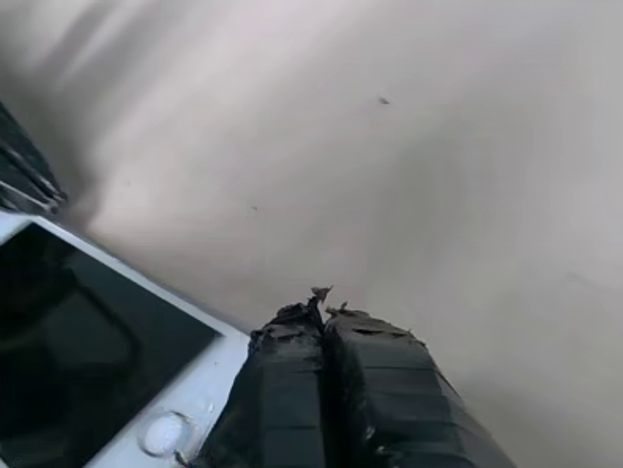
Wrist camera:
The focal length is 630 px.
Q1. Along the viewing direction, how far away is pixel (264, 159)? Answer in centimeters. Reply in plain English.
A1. Maybe 17.0 centimetres.

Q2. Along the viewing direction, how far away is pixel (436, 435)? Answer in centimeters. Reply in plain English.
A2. Maybe 6.3 centimetres.

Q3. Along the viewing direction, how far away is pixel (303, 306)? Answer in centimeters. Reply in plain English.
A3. Maybe 9.7 centimetres.

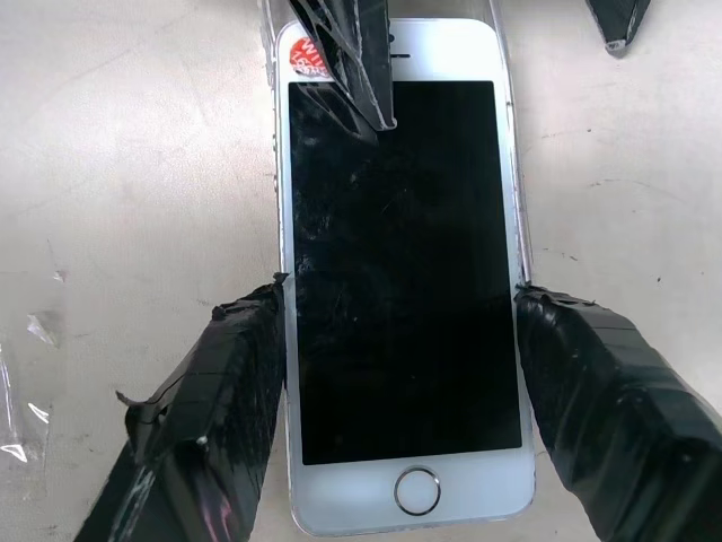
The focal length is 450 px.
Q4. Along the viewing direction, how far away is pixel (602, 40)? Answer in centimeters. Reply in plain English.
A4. Maybe 11.3 centimetres.

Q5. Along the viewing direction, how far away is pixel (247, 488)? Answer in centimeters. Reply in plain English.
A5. Maybe 6.9 centimetres.

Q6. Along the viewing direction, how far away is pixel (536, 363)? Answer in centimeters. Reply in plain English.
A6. Maybe 8.9 centimetres.

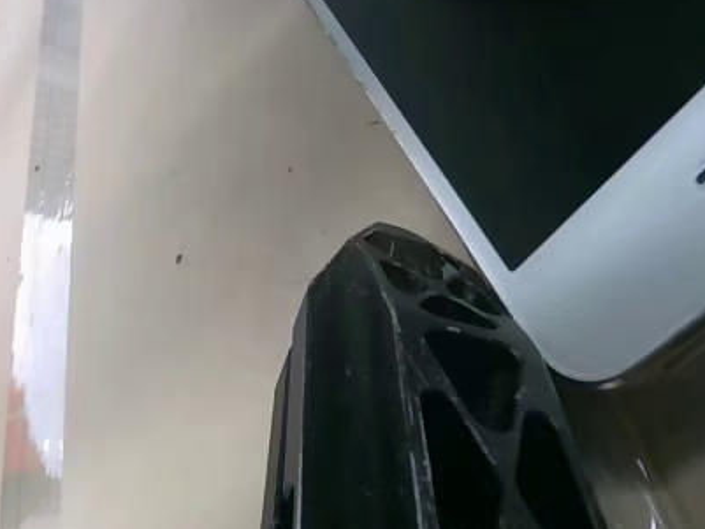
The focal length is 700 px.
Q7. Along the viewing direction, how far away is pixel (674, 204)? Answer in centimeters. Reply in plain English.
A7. Maybe 6.5 centimetres.

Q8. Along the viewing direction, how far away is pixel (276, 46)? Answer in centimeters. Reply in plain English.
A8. Maybe 13.4 centimetres.

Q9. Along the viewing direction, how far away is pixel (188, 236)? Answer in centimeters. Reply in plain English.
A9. Maybe 14.7 centimetres.

